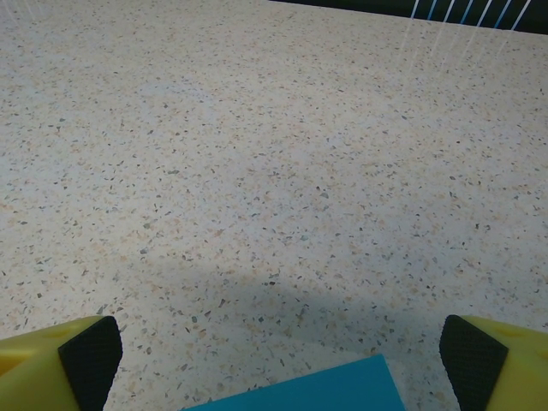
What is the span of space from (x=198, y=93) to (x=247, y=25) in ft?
0.43

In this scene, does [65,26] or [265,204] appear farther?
[65,26]

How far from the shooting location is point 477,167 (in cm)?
23.8

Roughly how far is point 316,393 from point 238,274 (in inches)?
2.75

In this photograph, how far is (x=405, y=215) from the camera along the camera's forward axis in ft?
0.69

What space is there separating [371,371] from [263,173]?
0.14 m

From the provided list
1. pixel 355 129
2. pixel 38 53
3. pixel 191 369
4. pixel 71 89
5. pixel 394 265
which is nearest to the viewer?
pixel 191 369

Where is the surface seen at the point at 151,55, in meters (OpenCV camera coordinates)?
(-0.117, -0.146, 0.317)

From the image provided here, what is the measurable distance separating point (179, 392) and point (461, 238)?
0.18 metres

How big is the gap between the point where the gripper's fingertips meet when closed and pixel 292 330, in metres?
0.08

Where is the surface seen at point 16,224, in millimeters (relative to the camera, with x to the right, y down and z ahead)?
(-155, 9, 198)

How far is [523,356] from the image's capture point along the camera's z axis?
65mm

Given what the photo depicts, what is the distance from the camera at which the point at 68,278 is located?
0.18m

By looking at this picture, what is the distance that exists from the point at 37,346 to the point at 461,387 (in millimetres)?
100

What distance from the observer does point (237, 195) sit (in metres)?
0.22

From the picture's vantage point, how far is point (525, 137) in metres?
0.26

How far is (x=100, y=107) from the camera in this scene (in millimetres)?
267

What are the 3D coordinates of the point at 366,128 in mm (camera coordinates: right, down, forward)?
(70, -62, 259)

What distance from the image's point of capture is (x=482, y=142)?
10.00 inches

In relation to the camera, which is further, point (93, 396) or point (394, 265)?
point (394, 265)

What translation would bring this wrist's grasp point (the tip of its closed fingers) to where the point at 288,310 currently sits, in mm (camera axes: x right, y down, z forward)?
(6, 17, 79)

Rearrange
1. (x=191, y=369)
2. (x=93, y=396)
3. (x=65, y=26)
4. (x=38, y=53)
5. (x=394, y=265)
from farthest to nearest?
1. (x=65, y=26)
2. (x=38, y=53)
3. (x=394, y=265)
4. (x=191, y=369)
5. (x=93, y=396)

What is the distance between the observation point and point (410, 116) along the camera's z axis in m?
0.27

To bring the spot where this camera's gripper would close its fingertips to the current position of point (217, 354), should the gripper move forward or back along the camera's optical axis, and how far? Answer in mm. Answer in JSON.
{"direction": "forward", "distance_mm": 65}

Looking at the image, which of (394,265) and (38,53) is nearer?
(394,265)

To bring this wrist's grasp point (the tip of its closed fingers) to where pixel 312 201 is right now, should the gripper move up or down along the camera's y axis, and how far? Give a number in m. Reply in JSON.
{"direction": "up", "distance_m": 0.039}

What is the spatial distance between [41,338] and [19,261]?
0.14 meters
